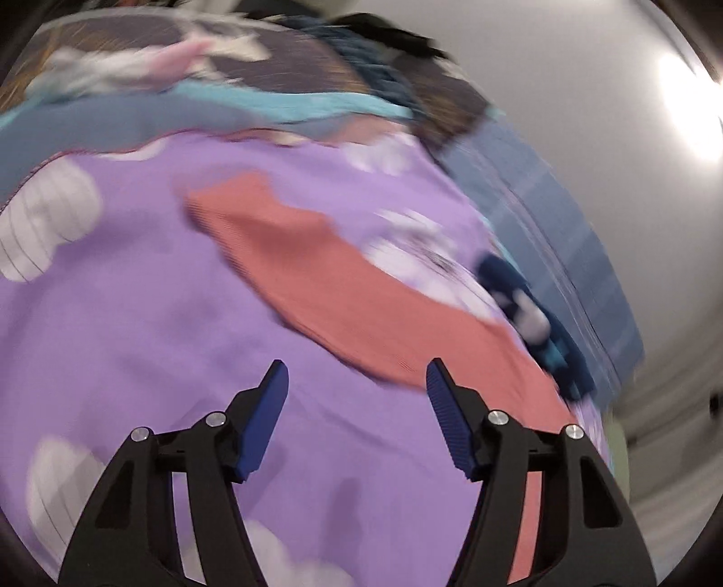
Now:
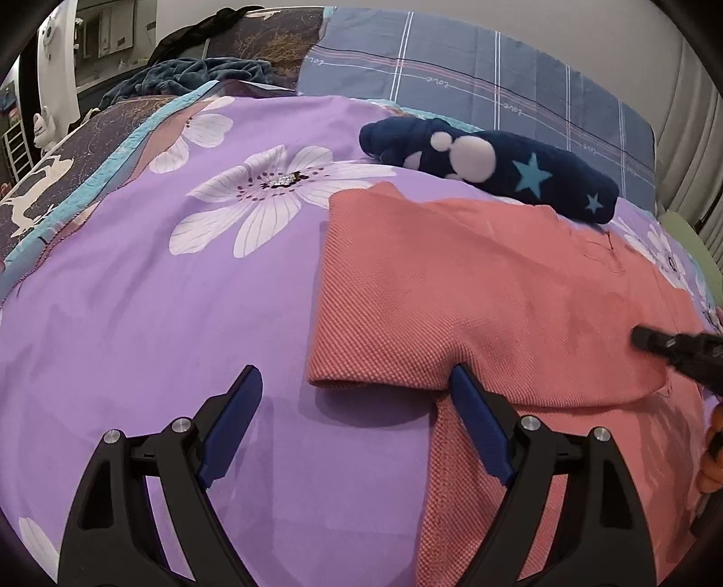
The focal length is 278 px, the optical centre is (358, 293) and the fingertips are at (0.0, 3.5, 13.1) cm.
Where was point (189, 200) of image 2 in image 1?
[380, 220]
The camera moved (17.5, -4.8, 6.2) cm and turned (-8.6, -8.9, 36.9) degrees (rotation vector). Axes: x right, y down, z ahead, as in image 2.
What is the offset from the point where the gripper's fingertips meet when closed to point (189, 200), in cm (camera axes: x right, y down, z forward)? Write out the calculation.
Match in image 1: (380, 220)
Lens distortion: too large to triangulate
Depth by eye: about 23.2 cm
Right of the camera: about -17.1 cm
Down from the camera: about -9.5 cm
Offset = (right, down, depth) - fingertips = (-17.1, -9.5, 23.2) - (0.0, 3.5, 13.1) = (-17.1, -13.0, 10.1) cm
Between the fingers? no
